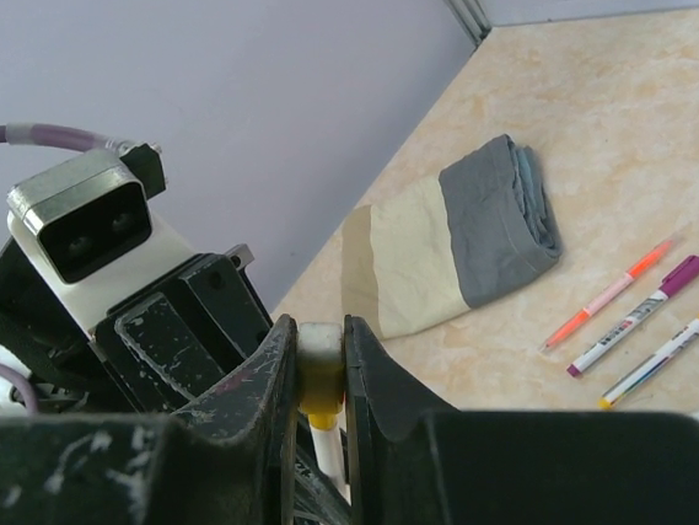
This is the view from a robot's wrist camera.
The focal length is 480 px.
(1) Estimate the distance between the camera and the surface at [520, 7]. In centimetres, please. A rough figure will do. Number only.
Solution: 77
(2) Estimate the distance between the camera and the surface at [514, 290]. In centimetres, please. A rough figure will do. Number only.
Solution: 50
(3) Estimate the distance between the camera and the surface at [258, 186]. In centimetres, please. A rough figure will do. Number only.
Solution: 78
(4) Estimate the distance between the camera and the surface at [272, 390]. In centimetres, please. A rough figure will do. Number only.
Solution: 9
